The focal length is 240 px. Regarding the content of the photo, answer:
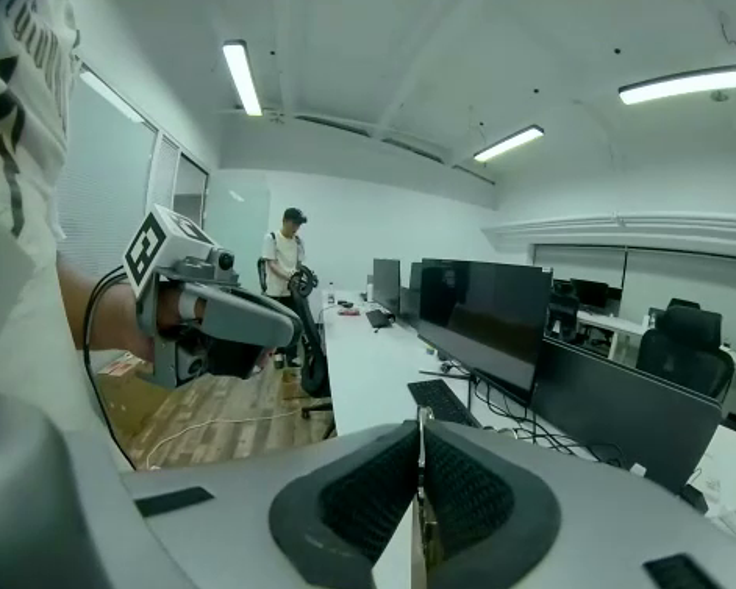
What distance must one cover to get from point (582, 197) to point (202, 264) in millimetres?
4178

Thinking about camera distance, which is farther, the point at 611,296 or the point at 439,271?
the point at 611,296

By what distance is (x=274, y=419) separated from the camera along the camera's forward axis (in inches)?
66.97

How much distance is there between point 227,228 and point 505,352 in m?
3.977

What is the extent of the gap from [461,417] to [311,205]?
374.0 centimetres

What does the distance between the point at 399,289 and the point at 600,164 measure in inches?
139.83

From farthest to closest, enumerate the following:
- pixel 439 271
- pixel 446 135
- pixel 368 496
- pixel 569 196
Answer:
pixel 446 135
pixel 569 196
pixel 439 271
pixel 368 496

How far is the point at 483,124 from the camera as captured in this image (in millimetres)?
2869

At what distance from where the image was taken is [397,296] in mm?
1522

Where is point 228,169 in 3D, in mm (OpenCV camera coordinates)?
(-2219, -1916, 3353)

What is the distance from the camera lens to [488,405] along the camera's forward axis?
25.93 inches

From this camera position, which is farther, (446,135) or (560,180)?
(446,135)

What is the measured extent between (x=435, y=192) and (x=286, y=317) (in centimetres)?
453.0

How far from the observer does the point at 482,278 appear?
0.645 metres

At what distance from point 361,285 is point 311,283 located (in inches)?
97.06

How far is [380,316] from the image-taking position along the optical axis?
70.38 inches

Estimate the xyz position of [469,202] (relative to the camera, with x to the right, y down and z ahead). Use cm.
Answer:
(196.2, -188.6, 425.9)

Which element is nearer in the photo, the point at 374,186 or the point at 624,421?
the point at 624,421

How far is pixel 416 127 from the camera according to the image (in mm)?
3454

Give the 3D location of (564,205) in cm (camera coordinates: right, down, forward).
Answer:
(298.7, -147.4, 276.3)

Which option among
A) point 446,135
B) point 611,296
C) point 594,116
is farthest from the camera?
point 446,135

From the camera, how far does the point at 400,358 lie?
3.512ft

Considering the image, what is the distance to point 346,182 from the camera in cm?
376.7
